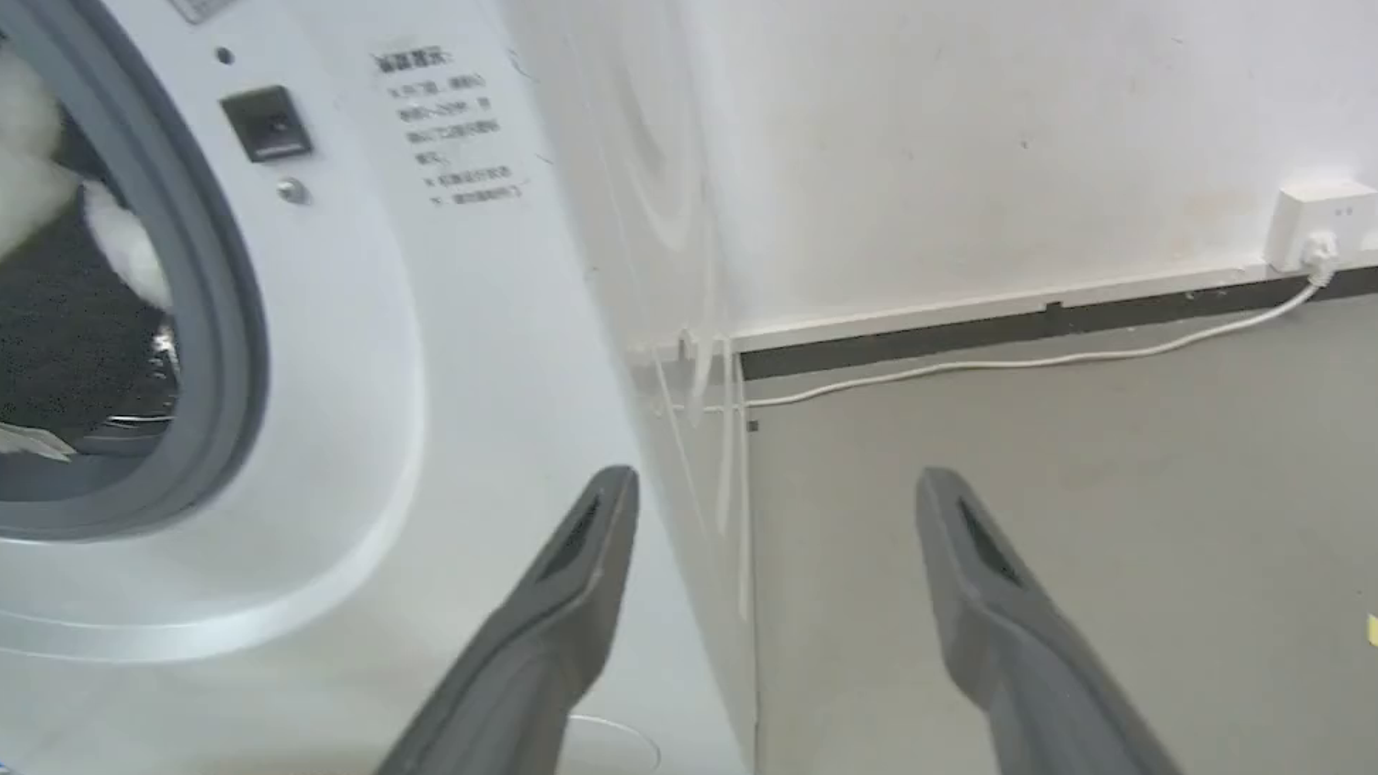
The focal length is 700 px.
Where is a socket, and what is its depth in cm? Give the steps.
Position in the image: (1326, 203)
Endpoints: (1271, 225), (1370, 225)
Apparent size = 1370 - 1271 = 99 px
Physical size ≈ 10.7 cm
Depth = focal length × physical size / apparent size = 700 × 10.7 / 99 = 75.7 cm
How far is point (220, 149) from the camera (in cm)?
23.0
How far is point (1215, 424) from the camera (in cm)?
72.1
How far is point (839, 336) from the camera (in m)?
0.873
